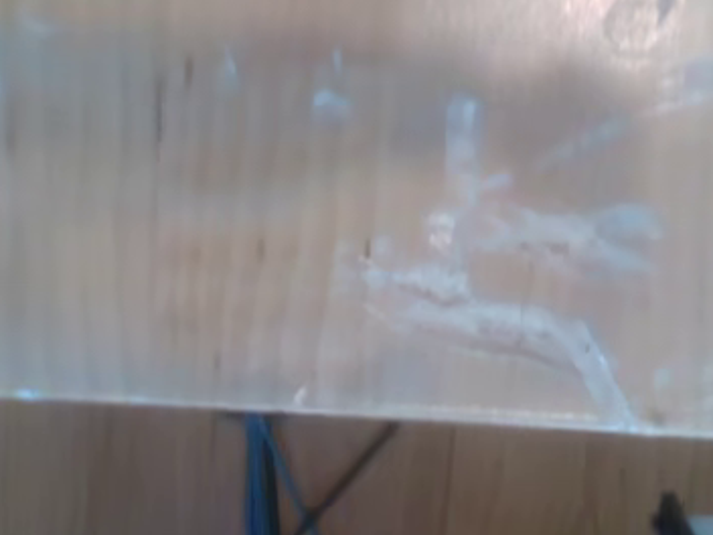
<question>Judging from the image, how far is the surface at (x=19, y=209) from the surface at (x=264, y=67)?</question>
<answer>About 2.0 inches.</answer>
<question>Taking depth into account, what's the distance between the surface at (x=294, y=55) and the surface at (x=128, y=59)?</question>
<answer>About 1.2 inches.</answer>
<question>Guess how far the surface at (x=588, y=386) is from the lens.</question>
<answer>About 9.3 inches.</answer>
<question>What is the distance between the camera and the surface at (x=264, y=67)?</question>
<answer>About 8.7 inches.</answer>
